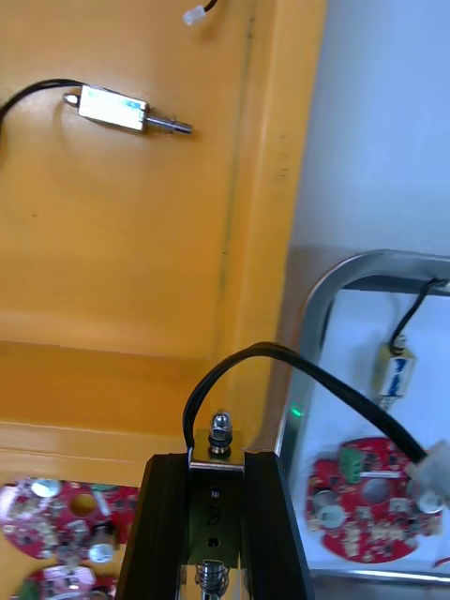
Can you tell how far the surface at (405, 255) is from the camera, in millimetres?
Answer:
That's 176 mm.
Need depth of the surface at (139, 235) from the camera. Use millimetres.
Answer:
It's about 202 mm away.
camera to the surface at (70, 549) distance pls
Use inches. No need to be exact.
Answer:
About 10 in.
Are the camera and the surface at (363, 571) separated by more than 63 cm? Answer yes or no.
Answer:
No
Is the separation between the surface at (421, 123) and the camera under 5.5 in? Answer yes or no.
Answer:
No
